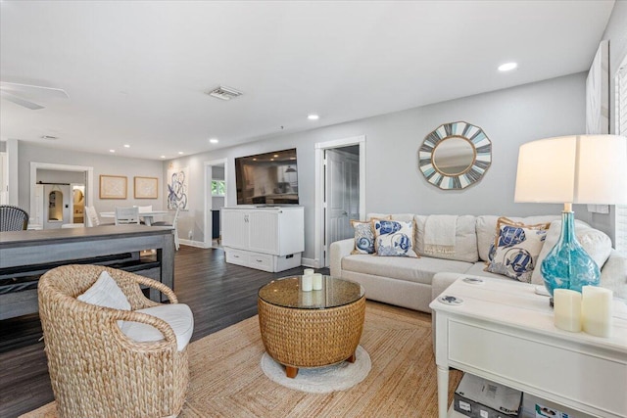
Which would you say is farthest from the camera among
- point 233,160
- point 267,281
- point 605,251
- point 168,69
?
point 233,160

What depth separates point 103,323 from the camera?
4.09 ft

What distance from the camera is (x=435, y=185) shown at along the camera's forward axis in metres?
3.53

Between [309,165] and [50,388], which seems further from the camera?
[309,165]

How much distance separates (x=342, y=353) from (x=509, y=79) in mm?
3012

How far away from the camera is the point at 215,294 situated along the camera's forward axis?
340cm

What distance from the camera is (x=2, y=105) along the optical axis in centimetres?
364

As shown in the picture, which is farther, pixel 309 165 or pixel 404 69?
pixel 309 165

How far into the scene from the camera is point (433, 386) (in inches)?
66.7

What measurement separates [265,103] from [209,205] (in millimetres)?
4054

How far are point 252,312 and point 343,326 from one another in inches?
54.3

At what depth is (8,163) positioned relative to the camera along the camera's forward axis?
5617mm

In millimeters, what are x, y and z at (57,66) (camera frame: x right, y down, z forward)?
(-2291, -1279, 2568)

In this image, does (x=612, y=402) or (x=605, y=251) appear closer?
(x=612, y=402)

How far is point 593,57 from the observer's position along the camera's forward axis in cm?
241

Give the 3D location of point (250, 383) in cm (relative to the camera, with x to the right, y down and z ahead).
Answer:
(-38, 105, 172)

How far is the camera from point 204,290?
3.55m

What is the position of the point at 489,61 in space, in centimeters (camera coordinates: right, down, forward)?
(152, -128, 249)

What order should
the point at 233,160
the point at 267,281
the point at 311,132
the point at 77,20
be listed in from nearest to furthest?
the point at 77,20
the point at 267,281
the point at 311,132
the point at 233,160

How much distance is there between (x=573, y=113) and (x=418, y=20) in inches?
77.9

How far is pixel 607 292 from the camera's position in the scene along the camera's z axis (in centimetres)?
103

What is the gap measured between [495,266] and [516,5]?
1.91m

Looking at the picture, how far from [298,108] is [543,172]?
302 cm
